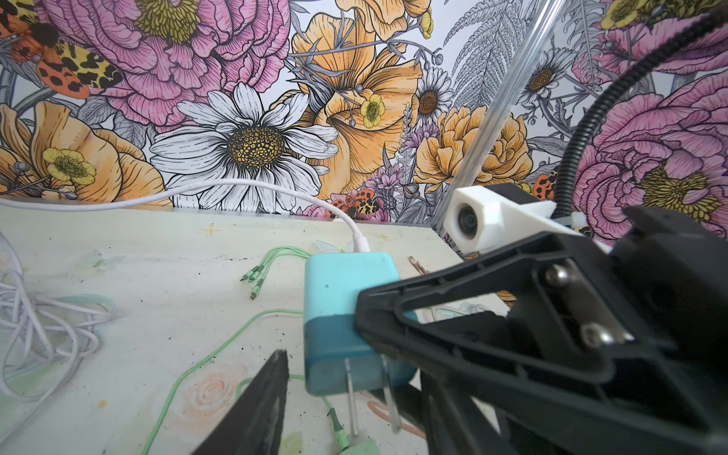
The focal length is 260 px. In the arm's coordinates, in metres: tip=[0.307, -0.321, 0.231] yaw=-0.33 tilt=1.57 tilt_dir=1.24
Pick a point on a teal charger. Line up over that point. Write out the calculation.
Teal charger: at (339, 275)
Spot straight below the gripper: (352, 366)
Error right in the picture ≈ -0.013 m
Error up in the picture ≈ 0.019 m
Picture right, in the arm's axes = (cos(yaw), sin(yaw)) = (cos(-0.33), sin(-0.33)) = (0.946, -0.324)
Picture up, in the arm's axes = (-sin(yaw), cos(yaw)) = (0.324, 0.946)
Move = error right · picture right + error up · picture up = -0.013 · (0.946, -0.324) + 0.019 · (0.324, 0.946) = (-0.006, 0.022) m
Goal = tip + move = (0.307, -0.321) + (-0.006, 0.022) = (0.301, -0.299) m
Length of the move = √((-0.006)² + 0.022²) = 0.023 m
Lined up already (within 0.02 m)? 0.023 ≥ 0.02, so no
